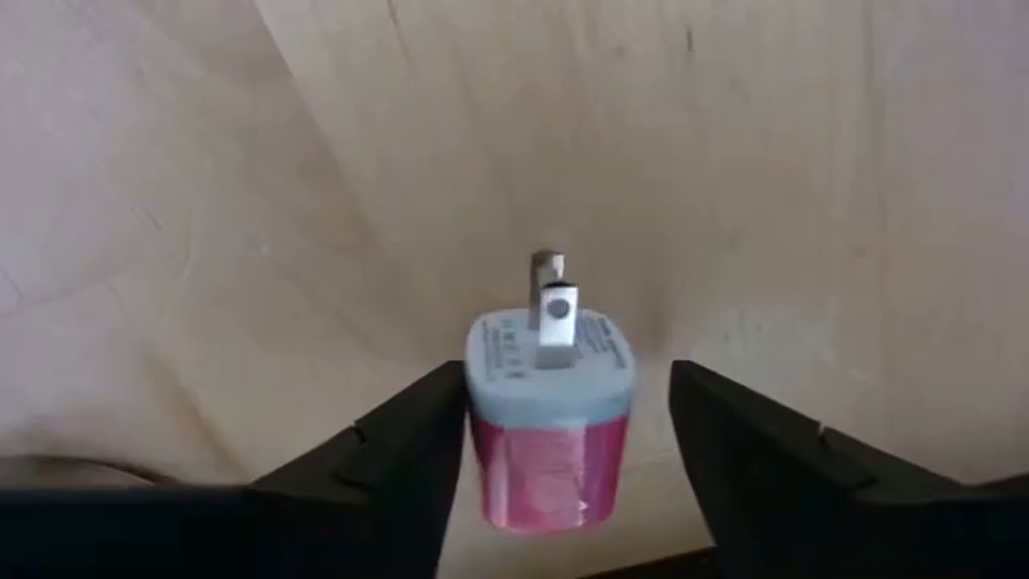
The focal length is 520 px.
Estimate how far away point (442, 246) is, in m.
0.107
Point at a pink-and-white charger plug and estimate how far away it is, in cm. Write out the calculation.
Position in the image: (550, 422)
Edges: (537, 252), (568, 530)
Size in the image = √((568 - 537)² + (530 - 252)²) = 280 px
Actual size ≈ 5.4 cm
Distance = focal length · actual size / size in the image = 520 · 5.4 / 280 = 10.0 cm
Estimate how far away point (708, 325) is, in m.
0.118
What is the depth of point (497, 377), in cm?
9.3
